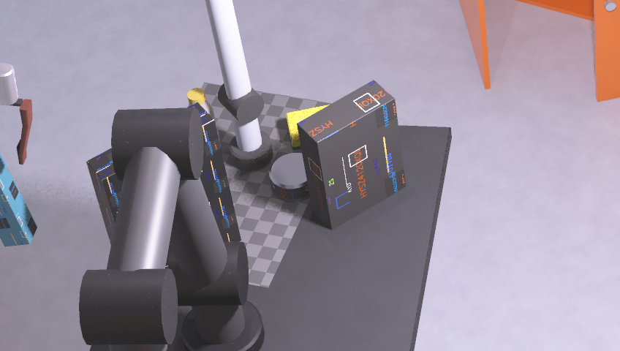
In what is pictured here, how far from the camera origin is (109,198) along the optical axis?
9.811 ft

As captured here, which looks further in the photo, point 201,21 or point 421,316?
point 201,21

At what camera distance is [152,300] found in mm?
2444

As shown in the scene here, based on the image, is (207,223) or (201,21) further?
(201,21)

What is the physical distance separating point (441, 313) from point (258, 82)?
0.898 metres

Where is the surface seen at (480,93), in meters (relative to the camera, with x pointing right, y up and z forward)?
(0.417, 0.201, 4.703)

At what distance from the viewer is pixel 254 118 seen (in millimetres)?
3259

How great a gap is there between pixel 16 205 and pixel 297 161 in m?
0.505

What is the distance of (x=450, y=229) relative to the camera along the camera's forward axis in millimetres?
4407

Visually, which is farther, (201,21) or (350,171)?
(201,21)

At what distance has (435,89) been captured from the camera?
186.27 inches

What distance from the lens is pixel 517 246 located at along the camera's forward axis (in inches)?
171.13

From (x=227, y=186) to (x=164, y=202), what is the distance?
0.570 meters

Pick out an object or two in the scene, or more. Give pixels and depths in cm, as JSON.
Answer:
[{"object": "box", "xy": [352, 154], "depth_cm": 313.5}]

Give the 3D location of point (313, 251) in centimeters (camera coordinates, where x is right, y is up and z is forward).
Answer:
(0.5, -12.5, 318.9)

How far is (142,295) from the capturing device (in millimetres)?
2448

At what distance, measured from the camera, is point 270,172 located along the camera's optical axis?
10.754 ft

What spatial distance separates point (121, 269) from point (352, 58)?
2.419m
